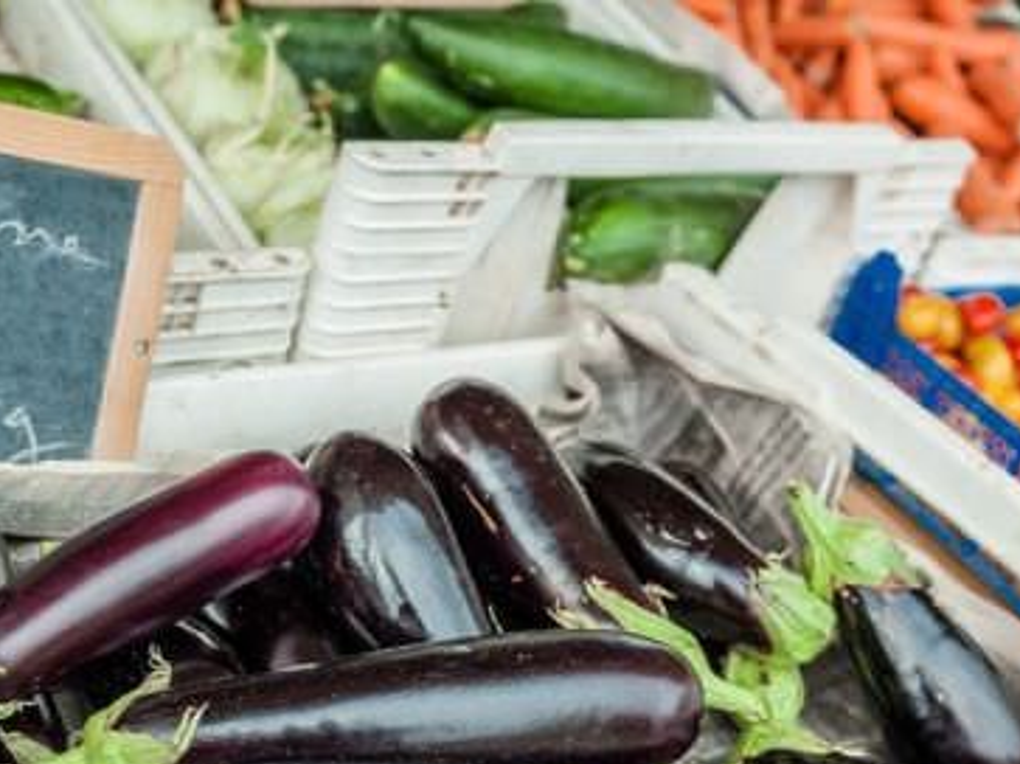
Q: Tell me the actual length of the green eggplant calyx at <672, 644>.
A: 8.8 centimetres
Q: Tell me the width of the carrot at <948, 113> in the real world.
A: 3.0 centimetres
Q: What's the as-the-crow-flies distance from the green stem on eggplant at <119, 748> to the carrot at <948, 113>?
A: 92.9 centimetres
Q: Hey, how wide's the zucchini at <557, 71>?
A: 4.2 centimetres
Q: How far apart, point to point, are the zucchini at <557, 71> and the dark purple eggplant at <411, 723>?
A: 53.4 centimetres
